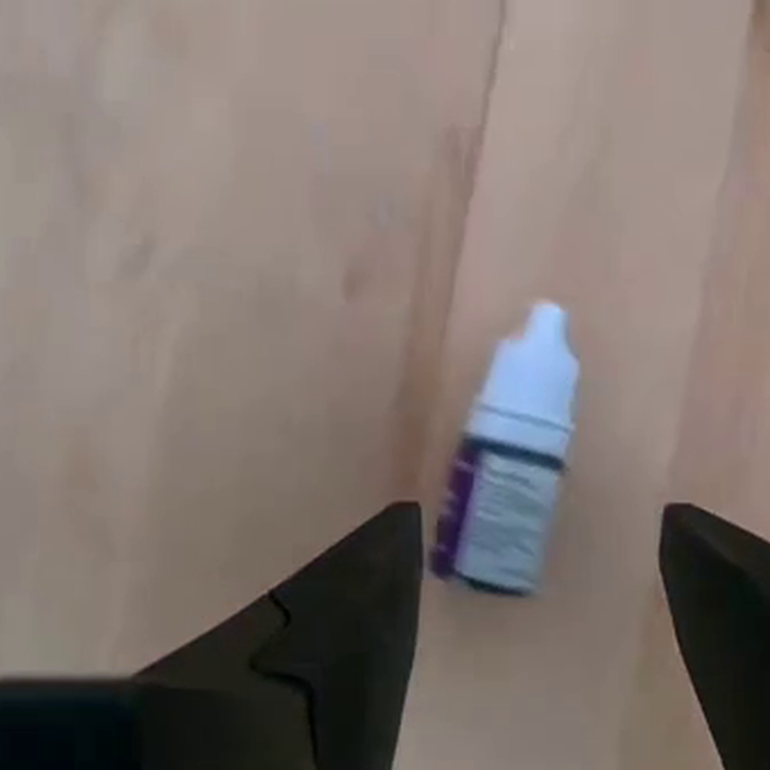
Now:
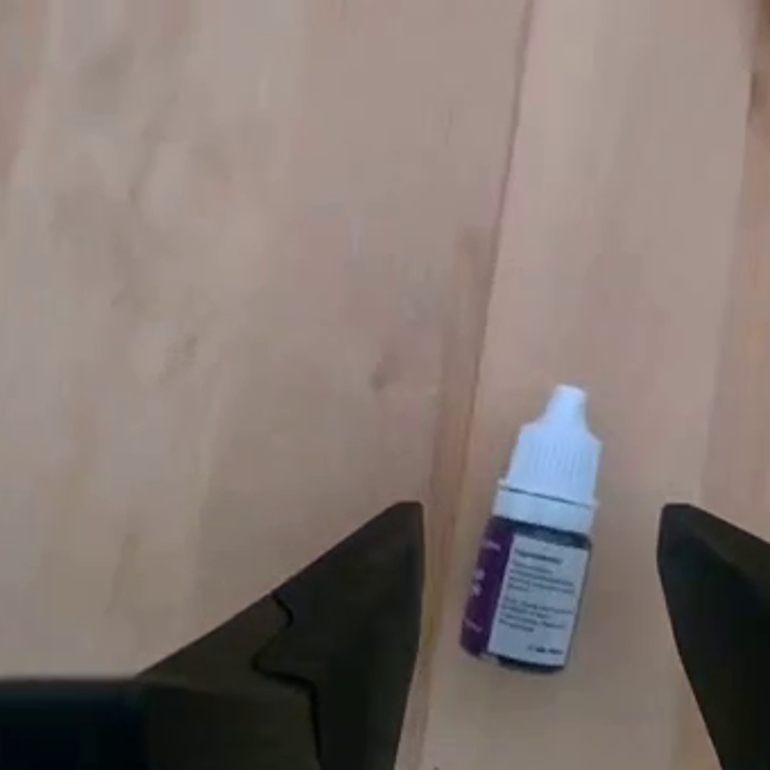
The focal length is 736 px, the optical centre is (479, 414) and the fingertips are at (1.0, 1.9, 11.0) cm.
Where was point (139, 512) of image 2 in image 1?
[87, 425]
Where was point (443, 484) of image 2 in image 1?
[414, 397]
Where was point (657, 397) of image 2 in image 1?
[638, 320]
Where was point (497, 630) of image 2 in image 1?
[465, 551]
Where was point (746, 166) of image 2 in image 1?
[743, 83]
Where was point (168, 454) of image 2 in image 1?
[119, 361]
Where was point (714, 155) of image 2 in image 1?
[711, 67]
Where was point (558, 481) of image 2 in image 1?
[534, 401]
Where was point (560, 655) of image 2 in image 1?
[530, 581]
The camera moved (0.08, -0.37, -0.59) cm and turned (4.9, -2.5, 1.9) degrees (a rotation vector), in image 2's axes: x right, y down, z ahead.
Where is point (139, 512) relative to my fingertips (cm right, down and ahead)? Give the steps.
In image 1: (87, 425)
Lens distortion: small, but the point shifts too little to triangulate reliably
Depth by eye ≈ 13.6 cm
Right of the camera = (x - centre x) · depth / focal length = (139 - 479) · 13.6 / 736 = -6.3 cm
Down from the camera = (y - centre y) · depth / focal length = (512 - 414) · 13.6 / 736 = 1.8 cm
Offset = (right, down, depth) - fingertips = (-6.3, 1.8, 13.6) - (1.0, 1.9, 11.0) = (-7.3, -0.1, 2.6) cm
If I closed now, would that point be between the fingertips? no
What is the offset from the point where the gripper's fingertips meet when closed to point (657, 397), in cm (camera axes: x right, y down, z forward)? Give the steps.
In image 1: (638, 320)
Lens distortion: small
Corrected for the turn = (638, 320) rotated by (-4.9, 2.5, -1.9) degrees = (668, 377)
Parallax in y = 377 - 397 = -20 px
Pixels from centre = 377 - 414 = -37 px
Depth = (focal length · move down - pixels from centre · move ahead) / parallax = (736 · (-0.37) - (-37) · (-0.59)) / (-20) = (-272.32 - 21.83) / (-20) = -294.15 / (-20) = 14.7 cm
Right of the camera = (x - centre x) · depth / focal length = (657 - 479) · 14.7 / 736 = 3.6 cm
Down from the camera = (y - centre y) · depth / focal length = (397 - 414) · 14.7 / 736 = -0.3 cm
Offset = (right, down, depth) - fingertips = (3.6, -0.3, 14.7) - (1.0, 1.9, 11.0) = (2.6, -2.2, 3.7) cm
If I closed now, would that point be between the fingertips? no
